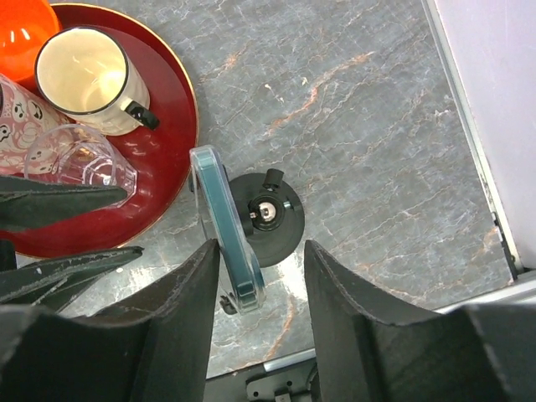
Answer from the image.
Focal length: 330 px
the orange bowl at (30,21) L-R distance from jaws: left 261 mm
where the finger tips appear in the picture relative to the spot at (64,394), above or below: above
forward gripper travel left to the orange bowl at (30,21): 311 mm
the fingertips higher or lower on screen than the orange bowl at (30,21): lower
